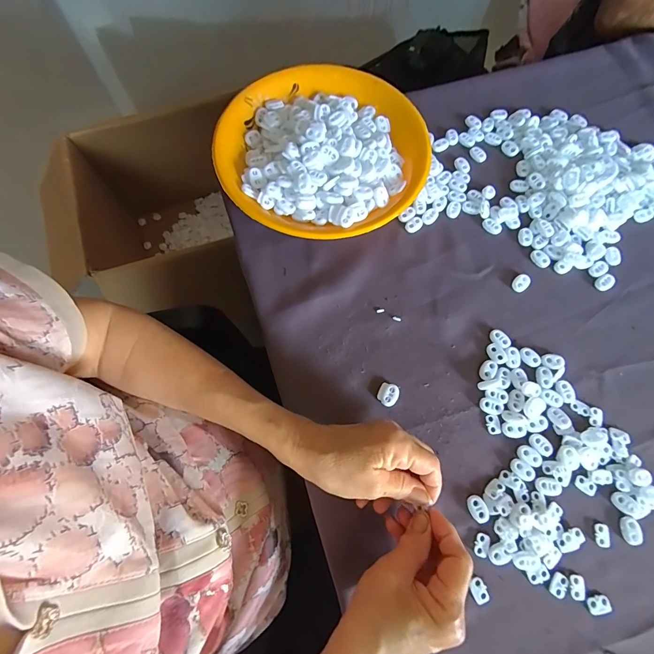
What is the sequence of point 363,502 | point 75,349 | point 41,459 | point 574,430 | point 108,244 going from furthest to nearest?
1. point 108,244
2. point 574,430
3. point 363,502
4. point 75,349
5. point 41,459

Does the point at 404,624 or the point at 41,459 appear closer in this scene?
the point at 41,459

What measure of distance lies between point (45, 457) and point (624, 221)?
589 mm

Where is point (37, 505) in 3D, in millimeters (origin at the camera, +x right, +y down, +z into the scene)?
(-142, 88, 173)

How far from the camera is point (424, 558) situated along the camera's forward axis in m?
0.262

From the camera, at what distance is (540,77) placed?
494 mm

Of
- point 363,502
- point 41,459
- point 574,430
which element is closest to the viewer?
point 41,459

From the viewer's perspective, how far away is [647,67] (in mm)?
515

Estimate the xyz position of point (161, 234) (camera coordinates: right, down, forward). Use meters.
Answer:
(-0.484, -0.270, 1.034)

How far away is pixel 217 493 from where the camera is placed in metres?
0.297

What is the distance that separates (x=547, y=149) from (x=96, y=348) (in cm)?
54.9

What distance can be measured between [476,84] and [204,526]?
0.608m

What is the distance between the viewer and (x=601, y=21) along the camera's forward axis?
23.32 inches

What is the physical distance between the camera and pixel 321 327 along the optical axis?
0.374m

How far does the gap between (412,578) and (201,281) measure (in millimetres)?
636

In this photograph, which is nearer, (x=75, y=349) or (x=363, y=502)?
(x=75, y=349)

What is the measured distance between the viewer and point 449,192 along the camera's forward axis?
1.419 feet

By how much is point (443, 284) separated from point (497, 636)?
32.2 cm

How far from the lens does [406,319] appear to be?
1.250 feet

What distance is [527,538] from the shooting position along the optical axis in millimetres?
311

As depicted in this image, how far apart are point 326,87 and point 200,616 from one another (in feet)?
1.859

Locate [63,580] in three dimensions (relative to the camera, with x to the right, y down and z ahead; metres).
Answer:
(-0.135, 0.130, 0.182)

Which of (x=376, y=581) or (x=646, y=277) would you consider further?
(x=646, y=277)
